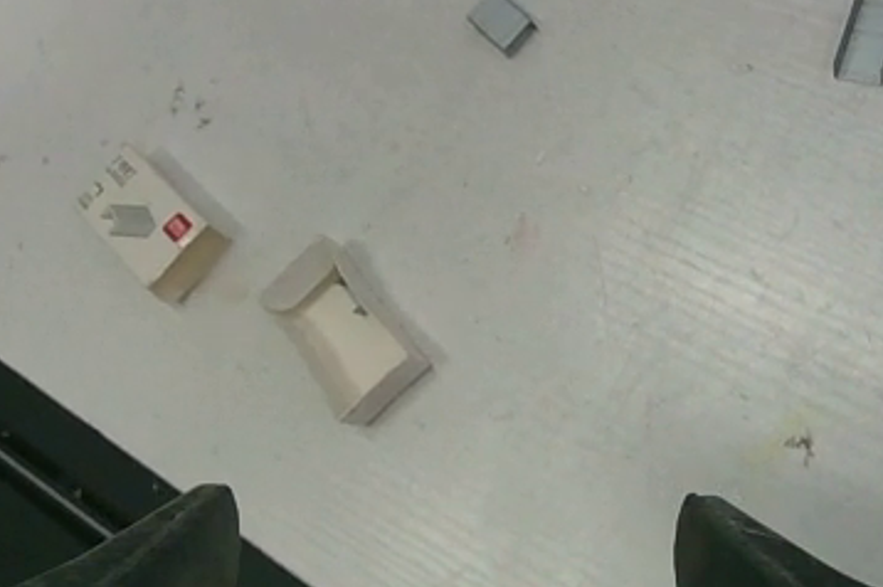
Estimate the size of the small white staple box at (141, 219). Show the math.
Real span ≈ 5.0 cm
Edge pixels: (100, 180), (203, 277)
Span in pixels = √((203 - 100)² + (277 - 180)²) = 141 px
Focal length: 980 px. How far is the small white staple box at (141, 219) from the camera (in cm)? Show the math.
Distance from the camera = focal length · real span / span in pixels = 980 · 5.0 / 141 = 34.8 cm
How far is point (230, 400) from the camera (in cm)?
32.0
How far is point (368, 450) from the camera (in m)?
0.297
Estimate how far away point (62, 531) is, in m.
0.343
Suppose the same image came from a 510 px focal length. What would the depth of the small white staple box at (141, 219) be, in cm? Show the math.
Distance from the camera = focal length · real span / span in pixels = 510 · 5.0 / 141 = 18.1 cm
